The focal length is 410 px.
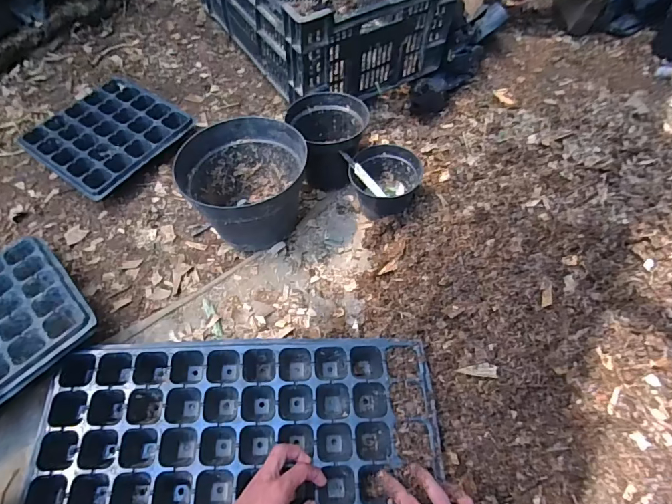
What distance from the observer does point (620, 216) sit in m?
0.589

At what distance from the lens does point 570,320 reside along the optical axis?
0.578 meters

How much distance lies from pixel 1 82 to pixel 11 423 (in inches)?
32.81

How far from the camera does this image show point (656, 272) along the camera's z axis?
55.3 centimetres

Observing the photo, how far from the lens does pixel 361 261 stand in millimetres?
739

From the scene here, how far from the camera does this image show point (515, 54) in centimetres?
116.3

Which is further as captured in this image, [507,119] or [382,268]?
[507,119]

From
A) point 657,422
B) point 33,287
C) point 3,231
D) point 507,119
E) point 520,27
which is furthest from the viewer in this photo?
point 520,27

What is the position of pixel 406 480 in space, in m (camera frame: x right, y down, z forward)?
(0.089, 0.291, 0.524)

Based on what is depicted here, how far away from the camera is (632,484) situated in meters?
0.508

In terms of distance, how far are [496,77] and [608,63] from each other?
34.0cm

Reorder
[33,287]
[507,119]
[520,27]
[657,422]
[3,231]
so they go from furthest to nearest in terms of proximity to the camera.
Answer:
[520,27] > [507,119] > [3,231] > [33,287] > [657,422]

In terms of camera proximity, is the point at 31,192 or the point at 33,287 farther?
the point at 31,192

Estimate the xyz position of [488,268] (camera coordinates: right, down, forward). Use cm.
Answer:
(23.2, 2.5, 63.6)

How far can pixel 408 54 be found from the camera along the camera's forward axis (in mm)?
964

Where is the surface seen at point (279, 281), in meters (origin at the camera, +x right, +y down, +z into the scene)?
(-0.100, 0.051, 0.716)

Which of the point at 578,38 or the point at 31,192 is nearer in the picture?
the point at 31,192

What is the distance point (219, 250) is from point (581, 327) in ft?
1.942

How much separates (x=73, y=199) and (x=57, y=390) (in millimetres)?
430

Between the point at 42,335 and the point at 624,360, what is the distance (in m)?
0.801

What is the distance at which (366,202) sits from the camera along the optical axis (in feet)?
2.532

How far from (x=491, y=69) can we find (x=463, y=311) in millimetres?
788

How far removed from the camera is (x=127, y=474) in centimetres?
51.2
